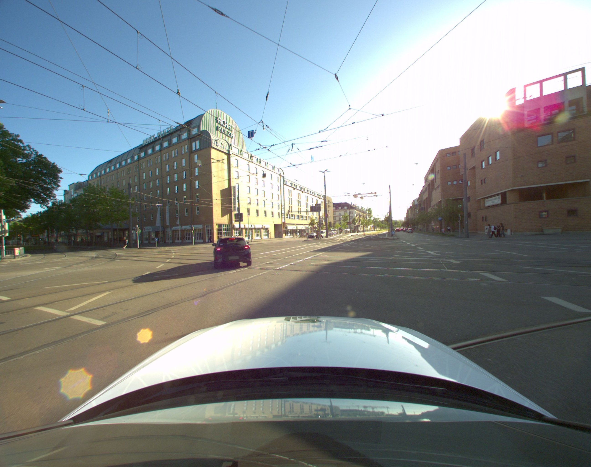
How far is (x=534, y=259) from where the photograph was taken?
9060mm

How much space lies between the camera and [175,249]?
67.0 feet

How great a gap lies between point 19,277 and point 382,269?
12.9 meters

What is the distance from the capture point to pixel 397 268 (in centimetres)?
800

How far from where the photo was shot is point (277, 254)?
13862mm

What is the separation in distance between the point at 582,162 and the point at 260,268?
137ft

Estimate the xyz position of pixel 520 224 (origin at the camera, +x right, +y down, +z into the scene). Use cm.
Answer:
(3049, -107, 3051)

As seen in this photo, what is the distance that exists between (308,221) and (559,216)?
2324 inches

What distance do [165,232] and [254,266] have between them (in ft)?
177

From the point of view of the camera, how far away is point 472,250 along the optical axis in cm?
1289

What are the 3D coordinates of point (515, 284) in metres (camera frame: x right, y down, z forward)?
(5.31, 1.27, 5.42)

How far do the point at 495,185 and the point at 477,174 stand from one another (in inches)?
400

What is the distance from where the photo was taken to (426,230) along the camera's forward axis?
66711 mm

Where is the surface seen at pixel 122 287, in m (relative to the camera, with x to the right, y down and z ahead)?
(-4.95, 1.53, 6.16)

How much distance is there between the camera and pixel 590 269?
266 inches

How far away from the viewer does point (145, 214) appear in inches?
2294

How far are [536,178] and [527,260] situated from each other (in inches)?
1246

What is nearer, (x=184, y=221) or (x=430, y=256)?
(x=430, y=256)

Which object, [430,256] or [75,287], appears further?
[430,256]

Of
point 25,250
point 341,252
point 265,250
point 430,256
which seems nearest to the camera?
point 430,256

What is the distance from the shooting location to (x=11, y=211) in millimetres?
27564

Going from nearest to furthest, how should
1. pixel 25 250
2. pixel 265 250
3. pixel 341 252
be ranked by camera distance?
pixel 341 252
pixel 265 250
pixel 25 250
